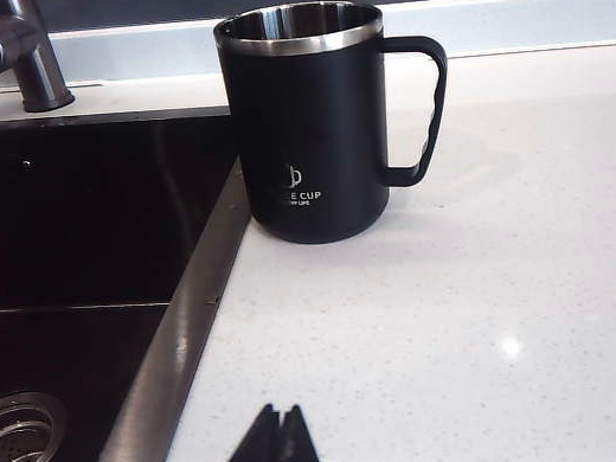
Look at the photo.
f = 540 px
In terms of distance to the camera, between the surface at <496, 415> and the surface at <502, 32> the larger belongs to the surface at <502, 32>.
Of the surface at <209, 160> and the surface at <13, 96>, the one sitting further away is the surface at <13, 96>.
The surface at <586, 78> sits 47.0 centimeters from the camera.
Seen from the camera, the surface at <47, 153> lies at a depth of 49.7 centimeters.
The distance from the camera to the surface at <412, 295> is 25.3 centimeters.
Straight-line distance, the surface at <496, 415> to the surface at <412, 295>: 7.1 centimeters.
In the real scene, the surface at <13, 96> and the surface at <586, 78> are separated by 57.5 centimeters, point to point.
